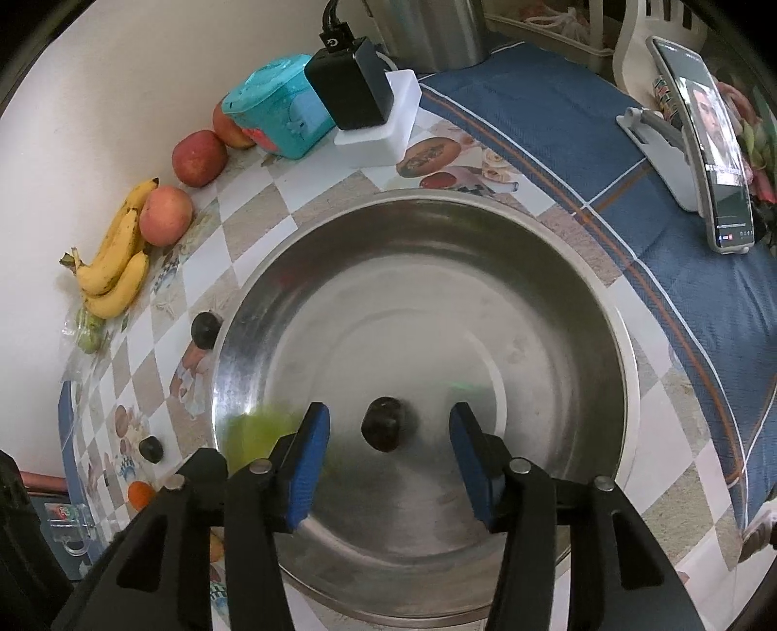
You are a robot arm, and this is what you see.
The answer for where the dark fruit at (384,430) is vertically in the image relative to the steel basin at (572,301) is down.
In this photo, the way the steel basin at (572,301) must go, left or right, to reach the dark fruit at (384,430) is left.
